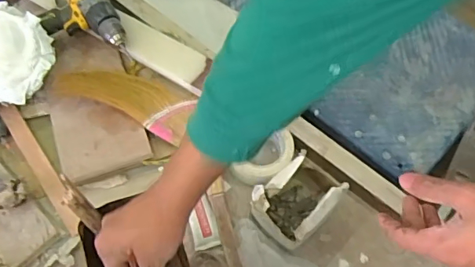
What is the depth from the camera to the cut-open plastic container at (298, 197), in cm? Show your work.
Opposite edges: (318, 170), (267, 235)
Real span across the line of sight ≈ 13.3 cm
Span in pixels = sqrt((318 - 267)^2 + (235 - 170)^2) = 83 px
Focal length ≈ 490 px
Distance from the camera = focal length * real span / span in pixels = 490 * 13.3 / 83 = 78.5 cm
